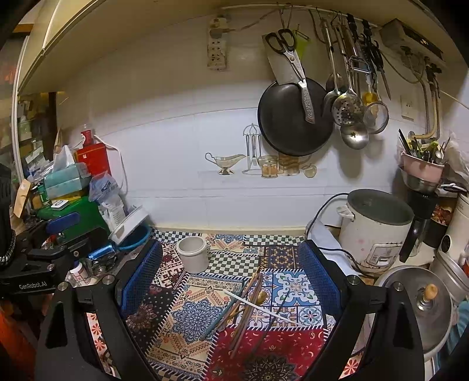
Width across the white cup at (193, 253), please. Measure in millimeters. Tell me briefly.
Looks like 87 millimetres.
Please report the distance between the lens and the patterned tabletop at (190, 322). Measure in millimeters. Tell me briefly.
Somewhere near 360 millimetres.
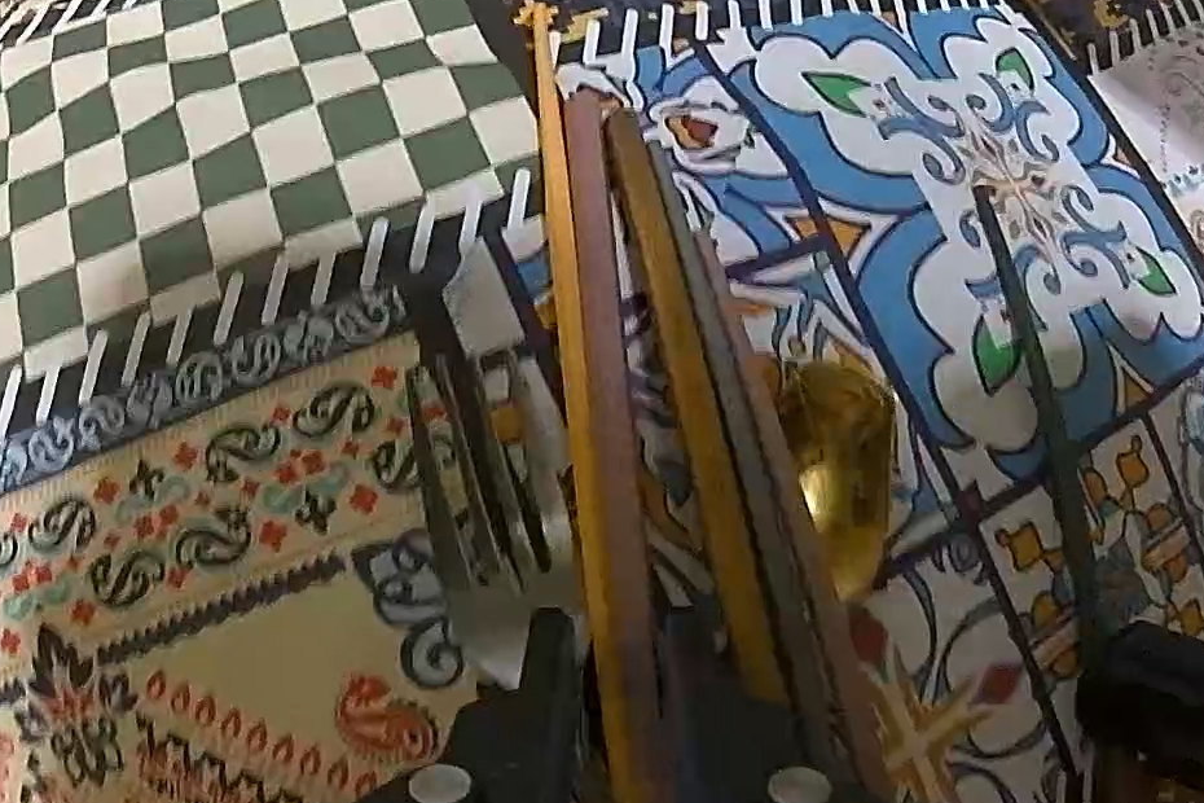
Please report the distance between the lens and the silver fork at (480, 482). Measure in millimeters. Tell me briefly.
Somewhere near 140 millimetres.
